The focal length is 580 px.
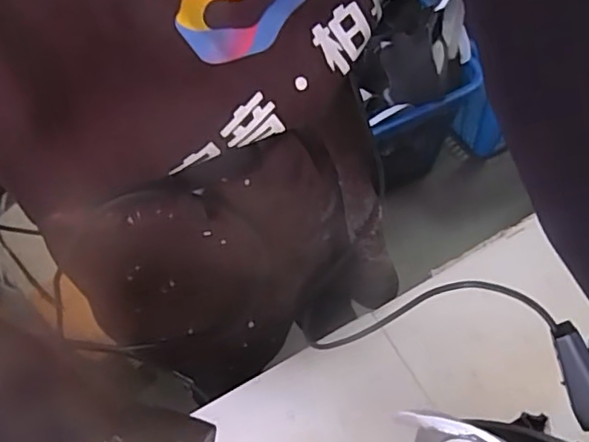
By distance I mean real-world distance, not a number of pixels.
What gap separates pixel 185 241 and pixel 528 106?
1282mm

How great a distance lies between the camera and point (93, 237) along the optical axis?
1.481 feet

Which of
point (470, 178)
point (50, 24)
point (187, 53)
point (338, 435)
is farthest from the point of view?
point (470, 178)

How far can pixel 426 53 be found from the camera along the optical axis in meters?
1.333

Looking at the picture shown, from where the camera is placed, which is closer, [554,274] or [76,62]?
[76,62]

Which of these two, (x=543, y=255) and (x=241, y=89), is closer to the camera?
(x=241, y=89)

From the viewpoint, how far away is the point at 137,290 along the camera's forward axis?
514 millimetres

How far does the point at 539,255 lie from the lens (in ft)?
2.351

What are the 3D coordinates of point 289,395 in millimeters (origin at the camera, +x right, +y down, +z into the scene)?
(-5, 193, 634)

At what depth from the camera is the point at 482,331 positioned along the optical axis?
66.5 cm

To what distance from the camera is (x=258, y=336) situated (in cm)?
64.3

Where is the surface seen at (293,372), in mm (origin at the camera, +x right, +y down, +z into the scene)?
(0, 170, 647)

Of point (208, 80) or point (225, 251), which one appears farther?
point (225, 251)

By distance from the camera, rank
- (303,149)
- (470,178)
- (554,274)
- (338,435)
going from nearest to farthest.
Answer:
1. (303,149)
2. (338,435)
3. (554,274)
4. (470,178)

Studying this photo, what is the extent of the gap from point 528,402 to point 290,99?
470 millimetres

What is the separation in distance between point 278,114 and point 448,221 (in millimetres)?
1494

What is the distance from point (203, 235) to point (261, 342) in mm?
234

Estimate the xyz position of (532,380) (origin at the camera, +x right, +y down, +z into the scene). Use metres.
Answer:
(0.269, 0.180, 0.640)

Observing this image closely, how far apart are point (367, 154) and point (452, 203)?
1.320 metres

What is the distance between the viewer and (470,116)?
1704 mm

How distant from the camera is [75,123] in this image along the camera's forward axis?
0.300 metres

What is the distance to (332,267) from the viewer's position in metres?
0.672

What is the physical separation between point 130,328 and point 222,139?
11.33 inches
